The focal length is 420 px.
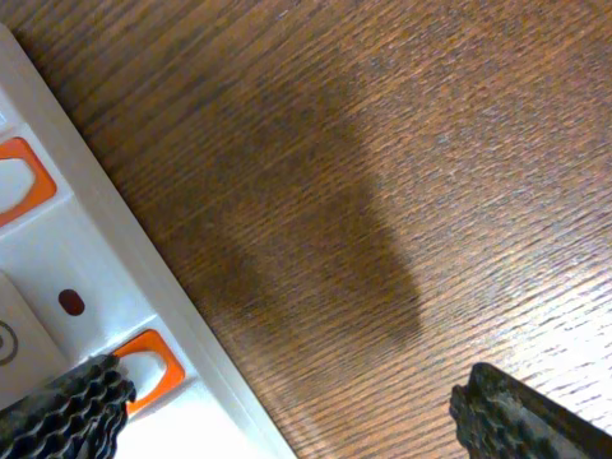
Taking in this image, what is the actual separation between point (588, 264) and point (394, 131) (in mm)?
60

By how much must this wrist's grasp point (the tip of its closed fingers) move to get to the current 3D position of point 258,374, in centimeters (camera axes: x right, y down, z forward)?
(-1.2, 0.9, 2.9)

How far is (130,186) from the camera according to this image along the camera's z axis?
115 mm

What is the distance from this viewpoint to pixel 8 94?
9.3 centimetres

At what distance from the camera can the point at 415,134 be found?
0.105m

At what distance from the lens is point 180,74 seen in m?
0.108

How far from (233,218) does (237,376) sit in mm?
46

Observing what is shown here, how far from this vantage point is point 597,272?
107mm

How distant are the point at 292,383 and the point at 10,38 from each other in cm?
12.2

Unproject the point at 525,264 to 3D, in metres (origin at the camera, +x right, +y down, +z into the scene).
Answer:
(0.057, 0.009, 0.109)

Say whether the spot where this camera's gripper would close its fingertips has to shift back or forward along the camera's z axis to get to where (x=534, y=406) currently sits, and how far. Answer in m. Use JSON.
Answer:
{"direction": "back", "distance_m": 0.024}

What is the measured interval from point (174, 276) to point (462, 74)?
9.4cm

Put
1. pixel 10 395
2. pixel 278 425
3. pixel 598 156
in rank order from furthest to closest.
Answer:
pixel 278 425
pixel 598 156
pixel 10 395

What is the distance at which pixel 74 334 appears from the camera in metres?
0.097

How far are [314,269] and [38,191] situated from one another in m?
0.071

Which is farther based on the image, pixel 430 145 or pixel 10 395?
pixel 430 145

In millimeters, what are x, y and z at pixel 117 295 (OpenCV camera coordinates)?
(-45, 16, 98)

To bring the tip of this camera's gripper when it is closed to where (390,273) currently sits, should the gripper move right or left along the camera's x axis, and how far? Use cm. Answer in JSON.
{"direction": "right", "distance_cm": 2.6}

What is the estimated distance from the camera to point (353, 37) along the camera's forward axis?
102 mm

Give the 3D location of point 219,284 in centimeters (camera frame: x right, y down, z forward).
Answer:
(-2.5, 1.6, 11.9)

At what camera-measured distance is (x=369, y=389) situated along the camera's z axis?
0.399ft

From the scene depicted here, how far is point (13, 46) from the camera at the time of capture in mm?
104

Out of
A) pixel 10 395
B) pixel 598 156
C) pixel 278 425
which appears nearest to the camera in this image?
pixel 10 395

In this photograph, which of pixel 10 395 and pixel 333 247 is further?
pixel 333 247

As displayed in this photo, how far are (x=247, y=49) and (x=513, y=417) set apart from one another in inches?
3.95

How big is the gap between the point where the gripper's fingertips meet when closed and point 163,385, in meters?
0.033
